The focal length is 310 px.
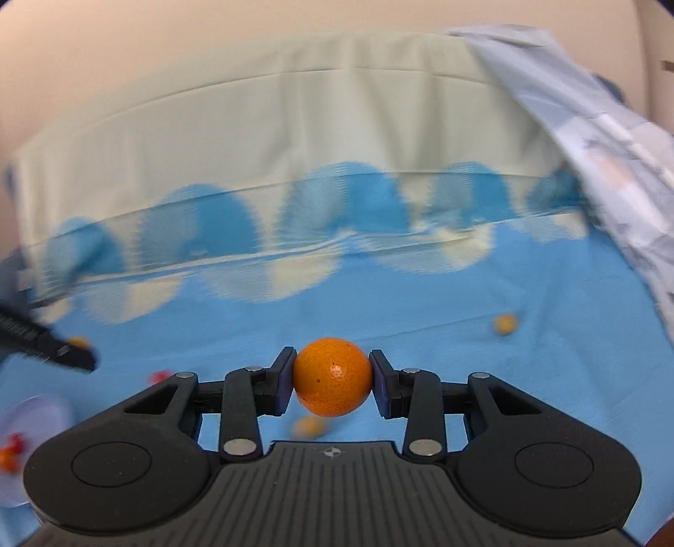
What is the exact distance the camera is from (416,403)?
0.078 meters

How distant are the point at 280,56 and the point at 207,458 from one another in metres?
0.635

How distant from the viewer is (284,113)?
519mm

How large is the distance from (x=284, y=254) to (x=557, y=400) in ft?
1.608

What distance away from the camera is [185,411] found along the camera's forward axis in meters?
0.071

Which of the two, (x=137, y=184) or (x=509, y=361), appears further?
(x=137, y=184)

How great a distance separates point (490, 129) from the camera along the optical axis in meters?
0.582

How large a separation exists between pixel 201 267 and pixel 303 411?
0.378 metres

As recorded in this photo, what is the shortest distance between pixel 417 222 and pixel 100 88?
2.608ft

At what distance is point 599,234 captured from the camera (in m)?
0.513

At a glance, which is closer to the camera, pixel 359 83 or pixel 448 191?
pixel 359 83

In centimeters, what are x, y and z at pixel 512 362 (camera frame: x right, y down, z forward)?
(20.5, 9.3, 31.5)

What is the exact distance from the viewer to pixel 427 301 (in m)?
0.432

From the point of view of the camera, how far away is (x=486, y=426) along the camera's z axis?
0.063 m

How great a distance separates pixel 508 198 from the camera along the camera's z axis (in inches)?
25.17

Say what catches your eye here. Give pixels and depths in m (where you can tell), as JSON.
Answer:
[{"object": "orange", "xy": [332, 375], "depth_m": 0.115}, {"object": "bowl", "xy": [38, 420]}]

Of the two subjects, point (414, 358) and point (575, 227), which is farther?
point (575, 227)

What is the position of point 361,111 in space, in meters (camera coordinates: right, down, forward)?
(0.050, -0.319, 0.526)
